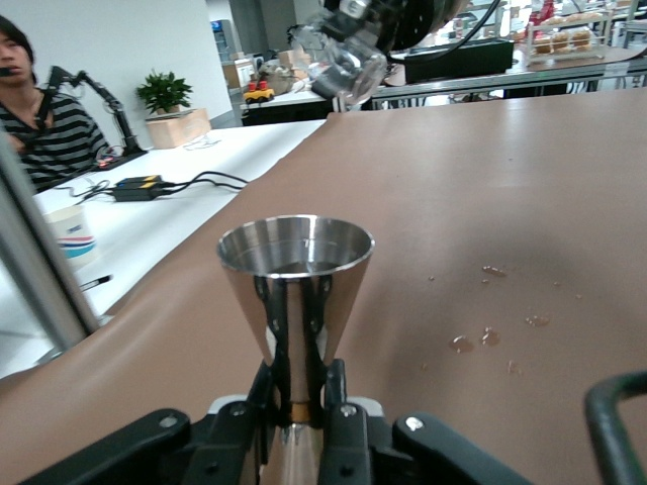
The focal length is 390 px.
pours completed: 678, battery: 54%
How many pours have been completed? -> 678 pours have been completed.
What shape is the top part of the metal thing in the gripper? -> An open, upside-down cone
What depth does the camera see the jigger @ (294,288) at? (in cm) Round it. Reply in plain English. -> It's about 10 cm away.
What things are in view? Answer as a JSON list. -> ["metal jigger", "gripper", "brown table covering", "liquid drops", "person", "potted plant", "paper cup", "black cables", "small robot arm", "toy vehicle", "white table"]
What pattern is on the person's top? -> Dark and light horizontal stripes
